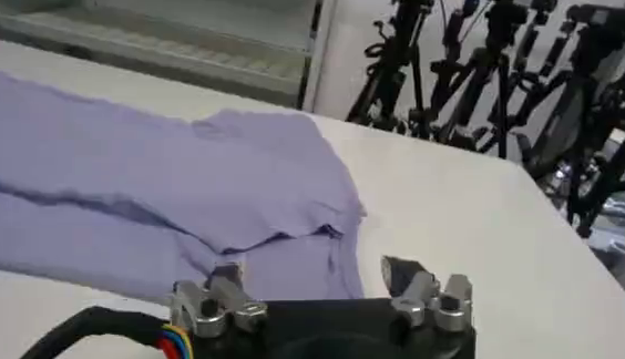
Operator: Say the depth of pixel [471, 213].
Options: 12.6 in | 18.8 in
Robot: 18.8 in
Operator: Along the viewing direction, how far away is pixel [269, 13]?
Options: 23.6 in | 112.1 in | 244.4 in | 51.4 in
Robot: 51.4 in
Operator: Quick sanity check: pixel [489, 79] more than 20 in out from the camera?
Options: Yes | No
Robot: Yes
